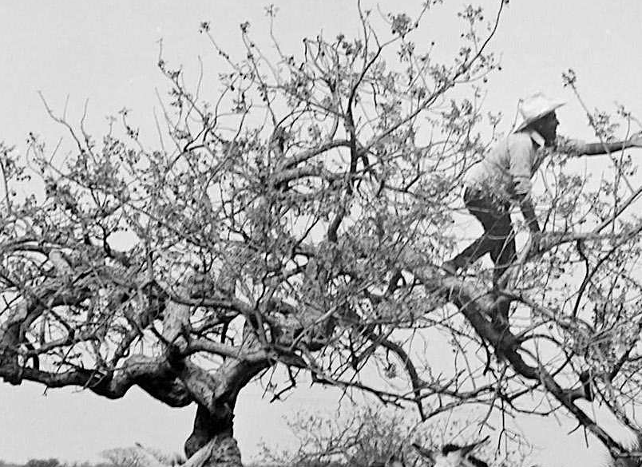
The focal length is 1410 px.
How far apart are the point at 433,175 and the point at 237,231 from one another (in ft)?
5.02

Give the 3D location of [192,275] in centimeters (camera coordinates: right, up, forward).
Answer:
(-97, -32, 1072)

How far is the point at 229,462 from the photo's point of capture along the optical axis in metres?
11.5

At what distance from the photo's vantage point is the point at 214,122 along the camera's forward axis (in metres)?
11.0

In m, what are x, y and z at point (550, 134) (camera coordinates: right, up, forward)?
(1.76, 0.76, 10.82)

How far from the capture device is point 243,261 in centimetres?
1032

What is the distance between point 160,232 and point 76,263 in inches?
38.6

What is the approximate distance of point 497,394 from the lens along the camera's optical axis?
9.98 m

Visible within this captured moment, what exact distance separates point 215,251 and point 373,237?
1.22 m

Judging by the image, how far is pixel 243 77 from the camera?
431 inches

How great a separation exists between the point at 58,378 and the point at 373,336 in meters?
2.66

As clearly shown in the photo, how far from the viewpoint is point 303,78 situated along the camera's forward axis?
10.7m

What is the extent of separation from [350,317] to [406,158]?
49.1 inches

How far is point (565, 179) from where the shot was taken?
10126 millimetres

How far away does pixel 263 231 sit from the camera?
1045 cm

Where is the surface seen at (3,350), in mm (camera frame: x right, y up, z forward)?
(-2510, -924, 11158)

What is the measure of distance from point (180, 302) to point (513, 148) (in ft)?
8.96

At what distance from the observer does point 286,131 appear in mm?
10987
